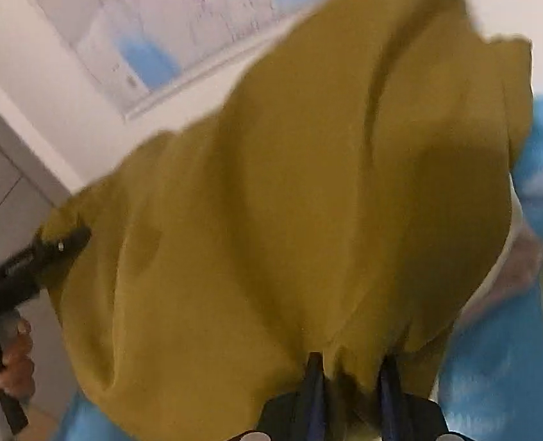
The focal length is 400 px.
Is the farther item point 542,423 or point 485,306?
point 485,306

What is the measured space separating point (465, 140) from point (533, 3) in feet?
0.466

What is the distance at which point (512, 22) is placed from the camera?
7.48 inches

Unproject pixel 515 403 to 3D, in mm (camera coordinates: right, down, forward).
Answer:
(112, 85, 145)

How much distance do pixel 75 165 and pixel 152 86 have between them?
0.780 meters

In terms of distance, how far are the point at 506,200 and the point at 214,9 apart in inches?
13.09

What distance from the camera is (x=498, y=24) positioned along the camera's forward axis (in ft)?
0.649

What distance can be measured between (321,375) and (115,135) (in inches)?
30.18

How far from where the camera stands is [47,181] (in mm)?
1202

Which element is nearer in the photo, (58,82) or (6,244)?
(58,82)

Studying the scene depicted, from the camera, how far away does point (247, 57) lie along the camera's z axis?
0.376 meters

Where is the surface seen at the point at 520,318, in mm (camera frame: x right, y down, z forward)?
(129, 49, 172)

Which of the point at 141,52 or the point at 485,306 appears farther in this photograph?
the point at 141,52

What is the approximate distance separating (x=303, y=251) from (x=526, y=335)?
0.130 metres

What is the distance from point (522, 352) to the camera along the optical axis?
160mm

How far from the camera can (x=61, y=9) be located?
0.472 m

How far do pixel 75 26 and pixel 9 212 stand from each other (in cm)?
88.3

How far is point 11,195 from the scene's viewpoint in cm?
111.9

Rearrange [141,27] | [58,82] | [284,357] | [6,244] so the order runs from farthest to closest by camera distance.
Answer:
[6,244] → [58,82] → [141,27] → [284,357]

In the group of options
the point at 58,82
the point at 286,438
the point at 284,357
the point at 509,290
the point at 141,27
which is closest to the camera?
the point at 286,438

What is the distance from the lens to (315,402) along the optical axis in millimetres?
84

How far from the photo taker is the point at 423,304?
0.110 meters

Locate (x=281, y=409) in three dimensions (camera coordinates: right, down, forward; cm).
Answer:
(0.1, 4.4, 8.5)
